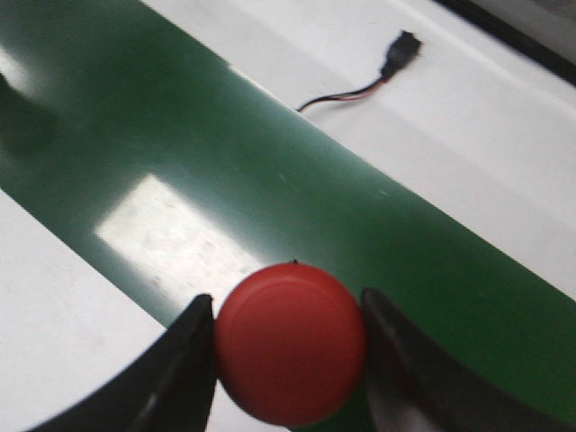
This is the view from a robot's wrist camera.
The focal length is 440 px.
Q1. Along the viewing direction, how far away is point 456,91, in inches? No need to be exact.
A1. roughly 14 inches

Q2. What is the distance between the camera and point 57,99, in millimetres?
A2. roughly 284 millimetres

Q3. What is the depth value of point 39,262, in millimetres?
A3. roughly 328 millimetres

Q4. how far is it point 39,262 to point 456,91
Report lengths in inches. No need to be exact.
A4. roughly 13 inches

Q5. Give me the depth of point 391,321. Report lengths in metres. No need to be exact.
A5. roughly 0.09 metres

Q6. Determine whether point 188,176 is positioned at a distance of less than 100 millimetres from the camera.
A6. no

